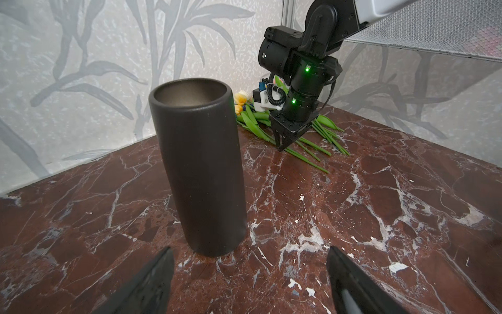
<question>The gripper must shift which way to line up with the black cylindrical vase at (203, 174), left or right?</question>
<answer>left</answer>
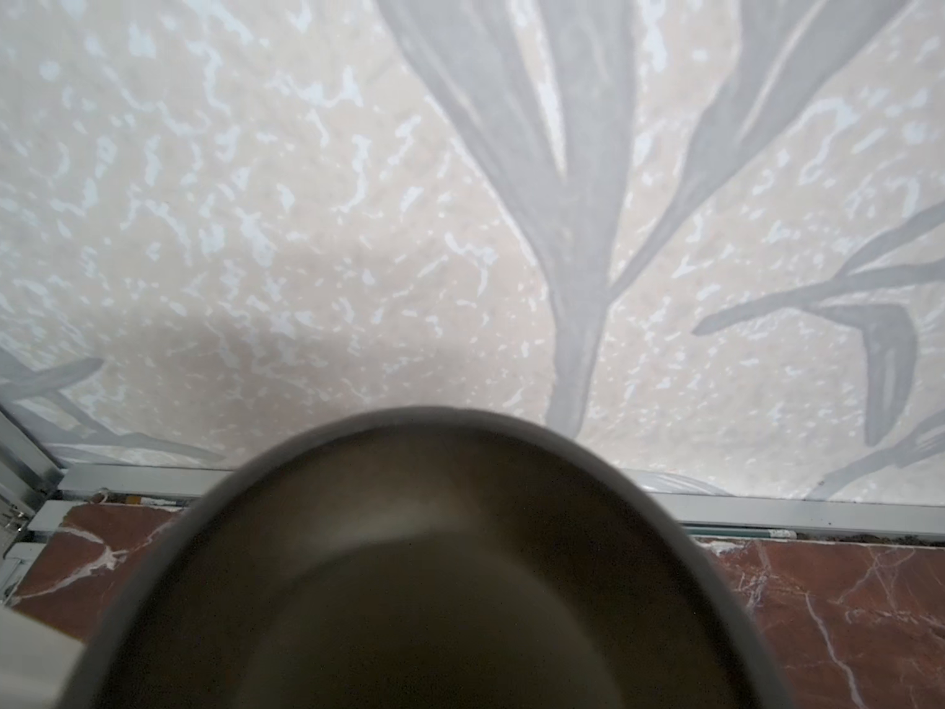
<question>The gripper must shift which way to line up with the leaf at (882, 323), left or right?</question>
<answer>right</answer>
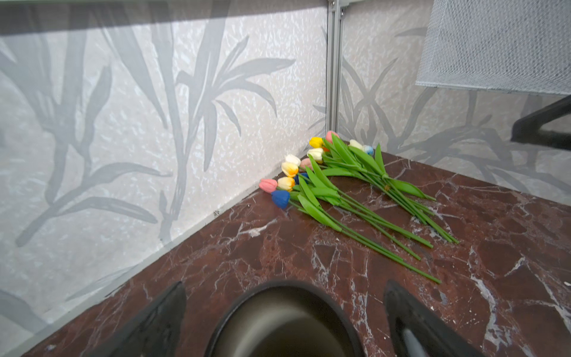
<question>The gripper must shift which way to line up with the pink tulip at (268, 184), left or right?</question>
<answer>left</answer>
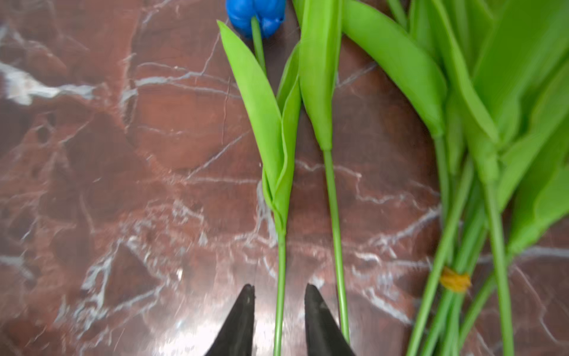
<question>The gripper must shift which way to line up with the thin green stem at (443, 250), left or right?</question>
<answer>right</answer>
